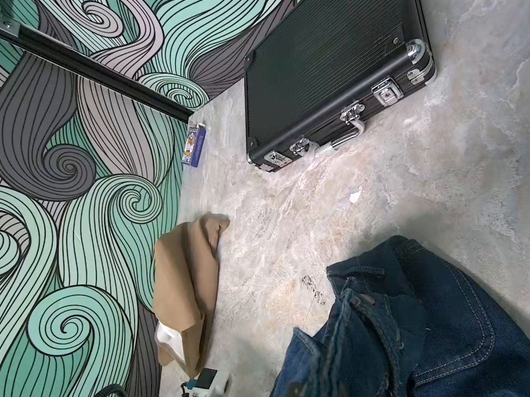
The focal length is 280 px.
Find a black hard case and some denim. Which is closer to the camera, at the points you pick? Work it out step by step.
Black hard case: pixel (349, 40), depth ≈ 35.4 cm
Denim: pixel (441, 372), depth ≈ 23.9 cm
Depths: 23.9 < 35.4
Answer: denim
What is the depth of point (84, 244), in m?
0.624
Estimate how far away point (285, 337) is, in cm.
41.8
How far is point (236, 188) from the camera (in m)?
0.567
